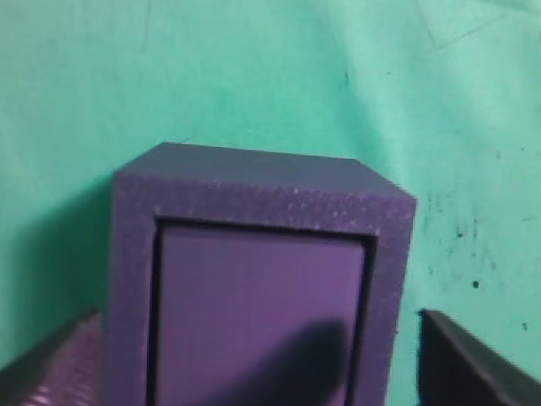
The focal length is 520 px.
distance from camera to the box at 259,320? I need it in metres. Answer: 0.15
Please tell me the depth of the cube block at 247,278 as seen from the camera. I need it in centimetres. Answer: 14
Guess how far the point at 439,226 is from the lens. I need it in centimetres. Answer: 22
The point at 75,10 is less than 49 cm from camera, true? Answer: Yes
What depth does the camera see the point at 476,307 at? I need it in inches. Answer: 9
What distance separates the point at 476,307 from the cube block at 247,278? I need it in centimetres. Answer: 13
